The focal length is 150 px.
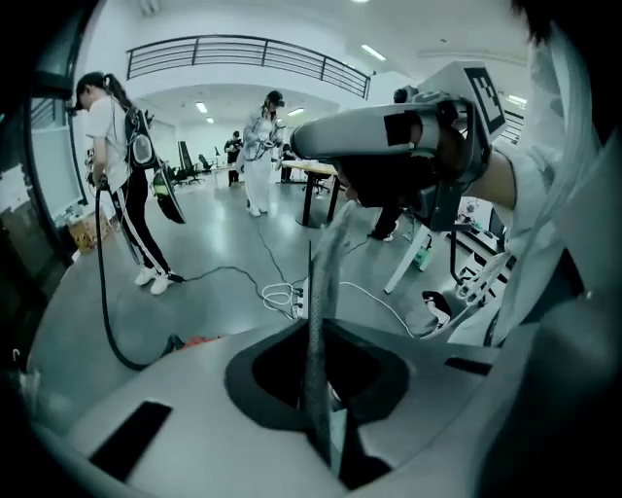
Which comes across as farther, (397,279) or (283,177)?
(283,177)

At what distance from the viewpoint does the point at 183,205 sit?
7.427 ft

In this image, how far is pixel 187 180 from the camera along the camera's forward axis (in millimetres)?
4452

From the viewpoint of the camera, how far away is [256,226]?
1.888 meters

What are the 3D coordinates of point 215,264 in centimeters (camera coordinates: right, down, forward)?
(-92.0, 15.2, 125.0)

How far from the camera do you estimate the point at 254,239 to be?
5.403 feet

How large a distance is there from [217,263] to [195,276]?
0.781ft

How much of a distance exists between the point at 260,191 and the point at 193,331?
187.8cm

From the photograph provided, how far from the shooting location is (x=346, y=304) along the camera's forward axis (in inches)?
43.74

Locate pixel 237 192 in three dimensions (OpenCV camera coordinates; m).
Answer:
(-1.694, -1.285, 3.029)

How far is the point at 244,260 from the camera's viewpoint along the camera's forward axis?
53.36 inches

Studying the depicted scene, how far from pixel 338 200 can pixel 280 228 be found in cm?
172.4

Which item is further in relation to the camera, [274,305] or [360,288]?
[360,288]

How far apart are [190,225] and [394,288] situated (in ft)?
8.683

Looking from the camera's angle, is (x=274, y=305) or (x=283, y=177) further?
(x=283, y=177)

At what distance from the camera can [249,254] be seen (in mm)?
1432

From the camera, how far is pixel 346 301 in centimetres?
114.1
